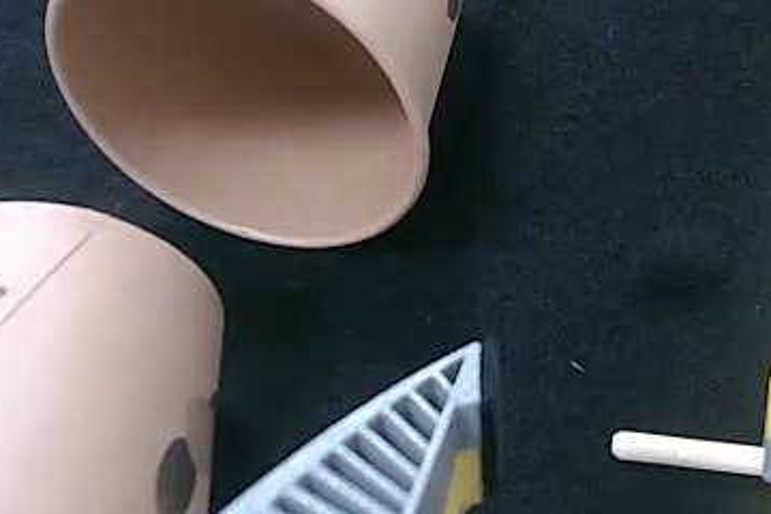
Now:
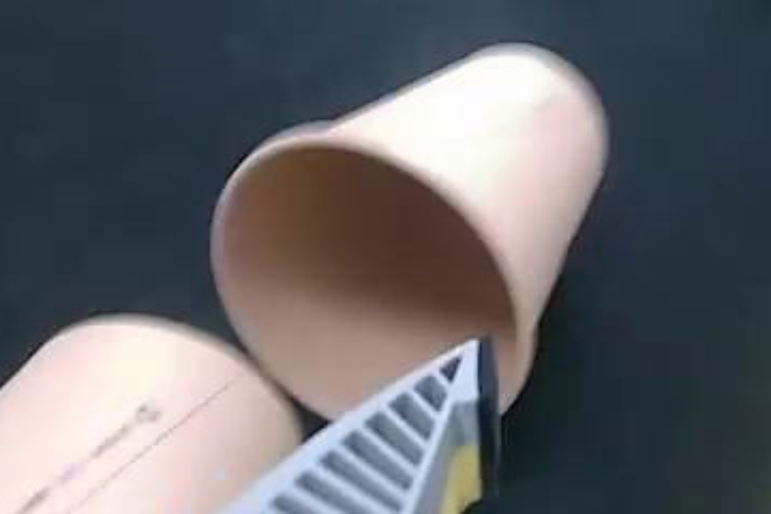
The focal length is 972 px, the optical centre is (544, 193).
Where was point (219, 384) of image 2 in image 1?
[76, 239]
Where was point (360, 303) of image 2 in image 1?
[274, 121]
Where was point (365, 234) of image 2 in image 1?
[256, 49]
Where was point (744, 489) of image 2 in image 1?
[733, 188]
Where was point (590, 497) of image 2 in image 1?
[567, 243]
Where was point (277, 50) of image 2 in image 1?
out of view
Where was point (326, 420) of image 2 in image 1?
[270, 247]
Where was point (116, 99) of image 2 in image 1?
out of view
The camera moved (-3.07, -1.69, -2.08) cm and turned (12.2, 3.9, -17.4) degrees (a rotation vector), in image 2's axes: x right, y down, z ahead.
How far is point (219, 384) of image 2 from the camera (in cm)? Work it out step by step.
Match in image 1: (76, 239)
Lens distortion: small
With the camera's turn undone = (76, 239) rotated by (-12.2, -3.9, 17.4) degrees = (-41, 291)
Shift in x = -41 - 219 = -260 px
Pixels from centre = -41 - 544 = -585 px
Depth = (focal length * move right - pixels from centre * move ahead) / shift = (972 * (-3.07) - (-585) * (-2.08)) / (-260) = (-2984.04 - 1216.8) / (-260) = -4200.84 / (-260) = 16.2 cm
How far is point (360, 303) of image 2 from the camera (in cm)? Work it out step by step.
Match in image 1: (274, 121)
Lens distortion: small
With the camera's turn undone = (274, 121) rotated by (-12.2, -3.9, 17.4) degrees = (206, 237)
Shift in x = 206 - 360 = -154 px
Pixels from centre = 206 - 544 = -338 px
Depth = (focal length * move right - pixels from centre * move ahead) / shift = (972 * (-3.07) - (-338) * (-2.08)) / (-154) = (-2984.04 - 703.04) / (-154) = -3687.08 / (-154) = 23.9 cm
